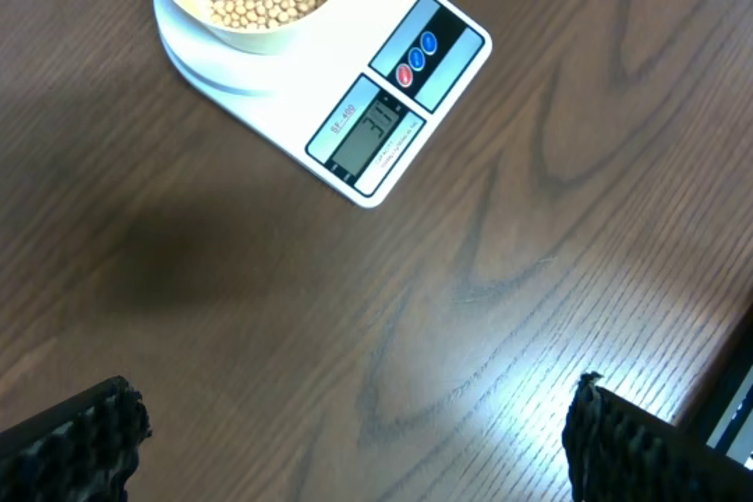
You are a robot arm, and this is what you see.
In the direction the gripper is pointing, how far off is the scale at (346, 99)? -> about 248 millimetres
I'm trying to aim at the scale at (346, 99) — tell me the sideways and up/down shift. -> 8 millimetres to the left, 30 millimetres up
